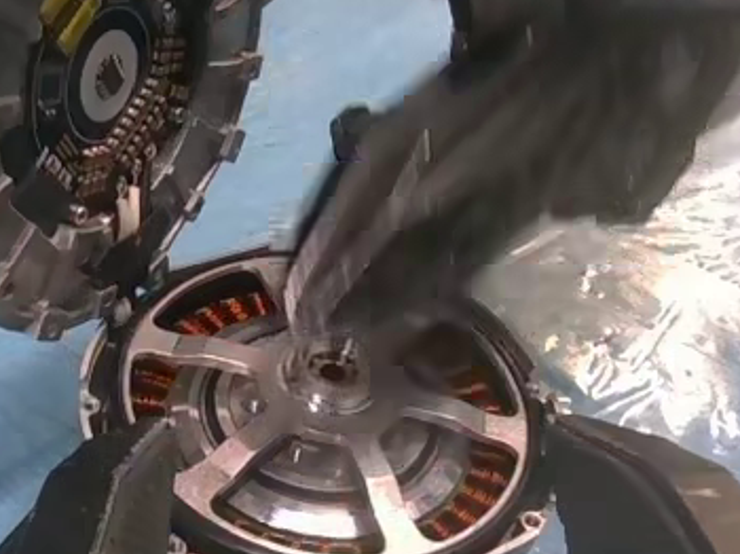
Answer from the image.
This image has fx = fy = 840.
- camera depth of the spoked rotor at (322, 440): 152 millimeters
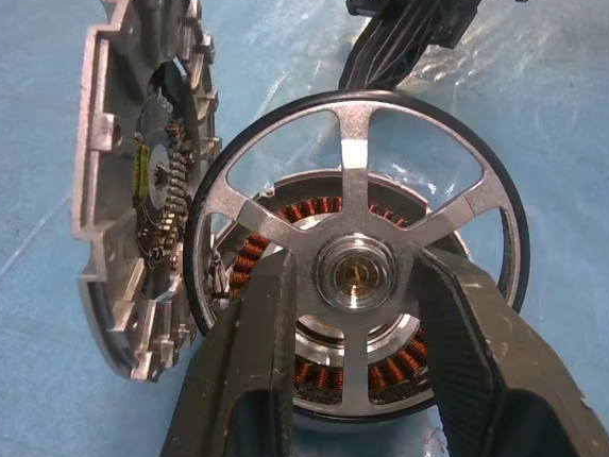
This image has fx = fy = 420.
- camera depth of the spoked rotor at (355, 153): 92 millimeters
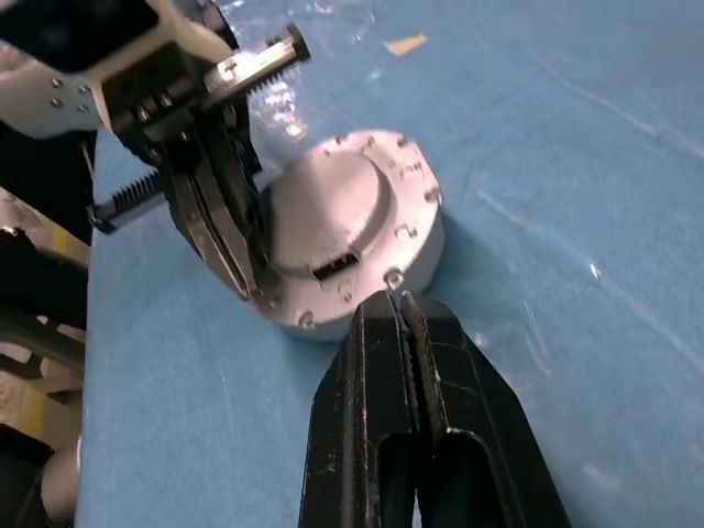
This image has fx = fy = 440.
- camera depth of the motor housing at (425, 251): 153 millimeters
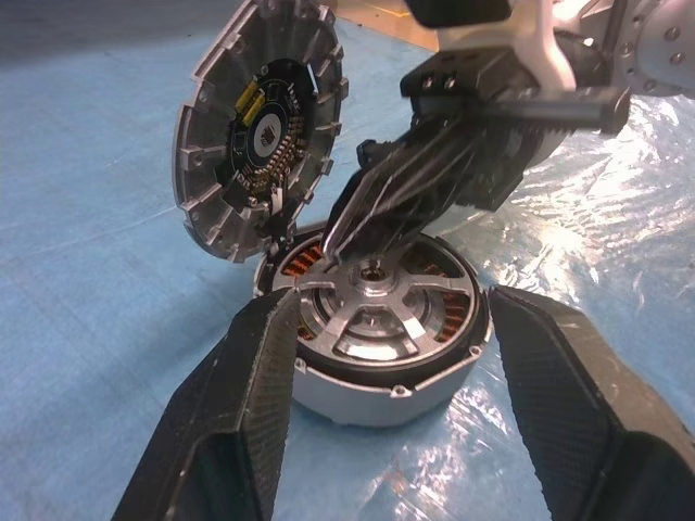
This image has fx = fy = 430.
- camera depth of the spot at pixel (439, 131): 154 millimeters
